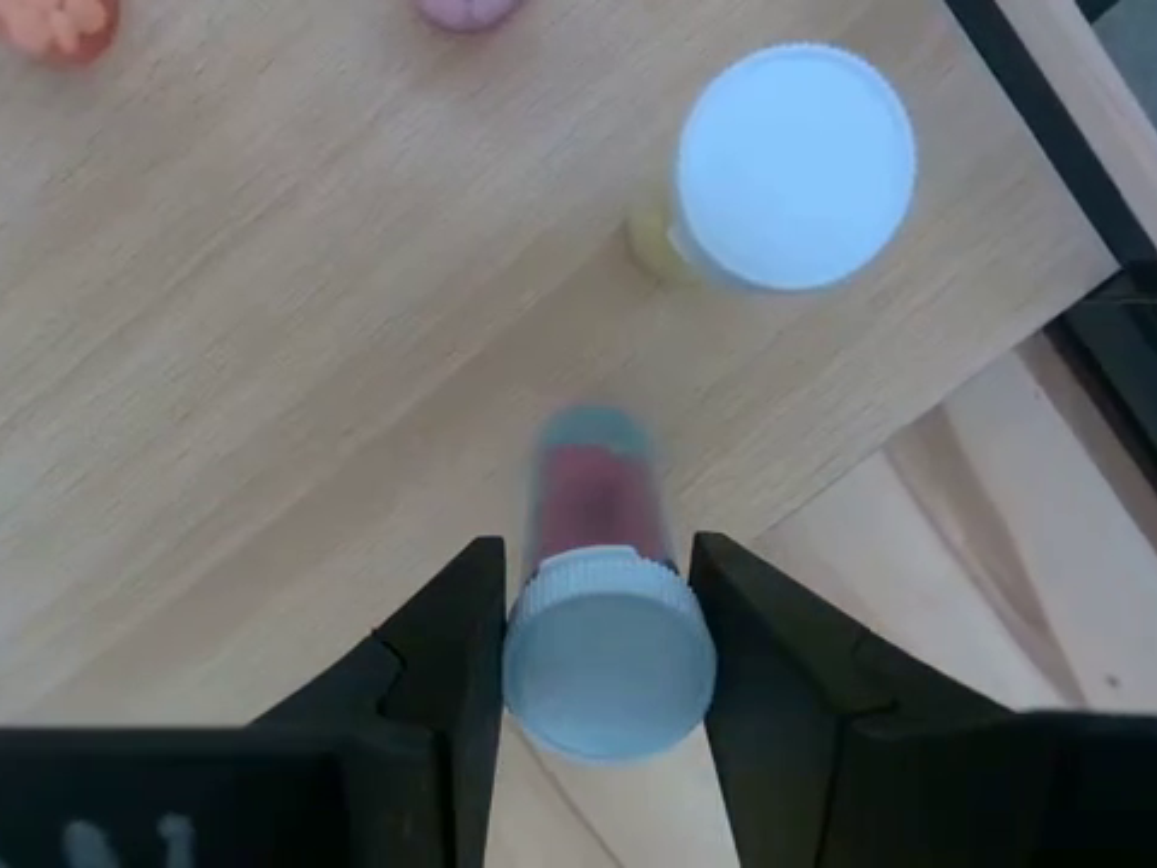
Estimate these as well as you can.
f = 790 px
Planning a pinch grasp on the yellowish bottle near x=784, y=177: how wide is it? A rough figure will do. Say it as you would aloud. Twenty-six millimetres
How far apart, point to point, are the pink bottle near x=594, y=601 and the yellowish bottle near x=784, y=177? A rough figure will do. Say it as you would aloud. Fifty-one millimetres
Camera-to-yellowish bottle near x=784, y=177 range? A rough figure will do. Say it as you would aloud. Eighty-four millimetres
i need the depth for the pink bottle near x=594, y=601
A rough figure will do. Say it as you would aloud. Eighty-eight millimetres
